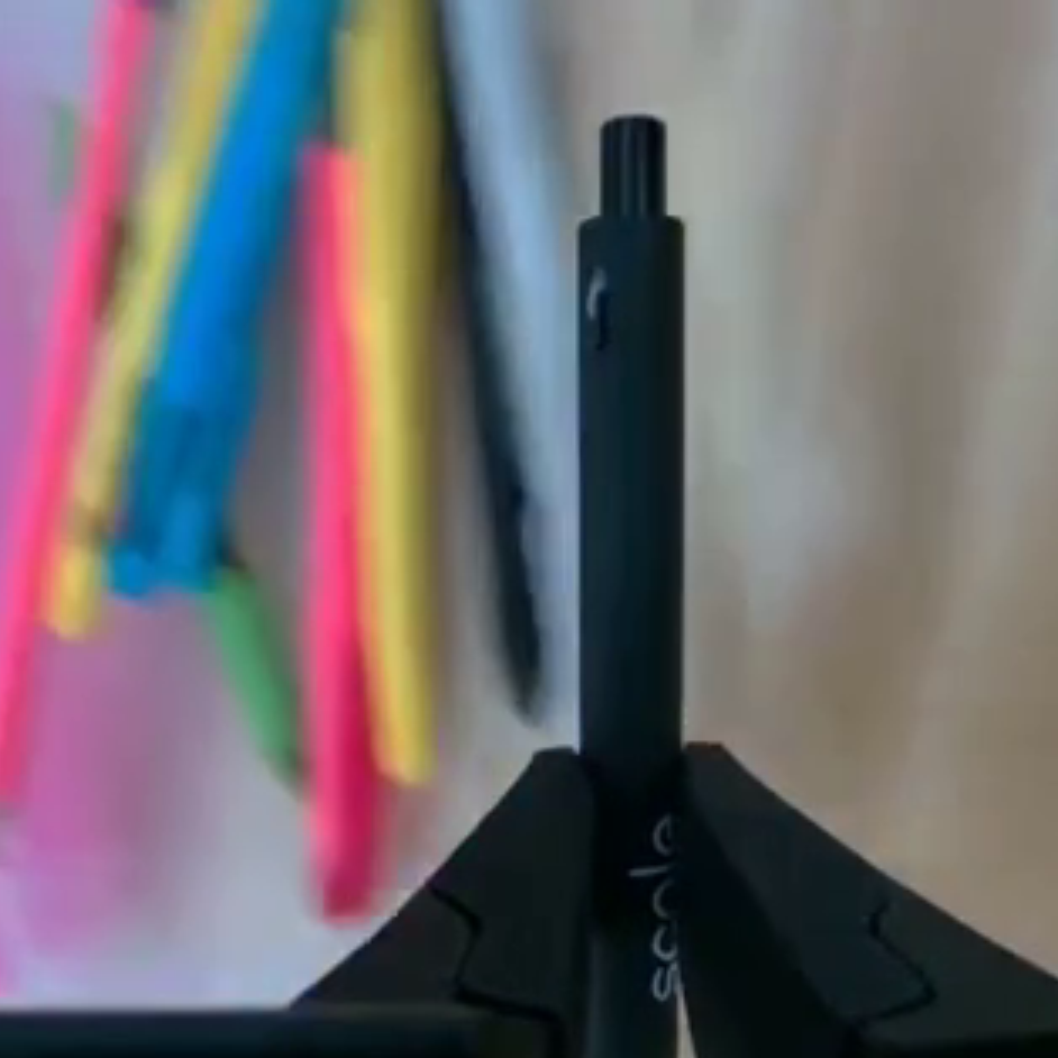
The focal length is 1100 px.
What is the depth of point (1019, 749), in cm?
15.3
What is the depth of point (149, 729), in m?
0.22
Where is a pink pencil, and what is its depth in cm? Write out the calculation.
Pixel: (335, 689)
Opposite edges: (314, 146), (348, 914)
Size in the image = √((348 − 314)² + (914 − 146)²) = 769 px
Physical size ≈ 12.9 cm
Distance from the camera = focal length × physical size / size in the image = 1100 × 12.9 / 769 = 18.5 cm
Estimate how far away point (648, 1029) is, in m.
0.10
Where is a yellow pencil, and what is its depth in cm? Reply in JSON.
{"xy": [200, 89], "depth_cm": 17.9}
